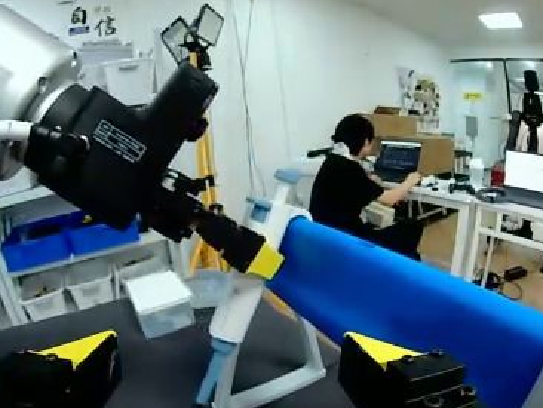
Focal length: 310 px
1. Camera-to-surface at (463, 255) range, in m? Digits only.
1.49
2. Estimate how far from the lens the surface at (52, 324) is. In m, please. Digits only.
0.52
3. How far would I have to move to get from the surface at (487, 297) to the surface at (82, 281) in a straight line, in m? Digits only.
2.16
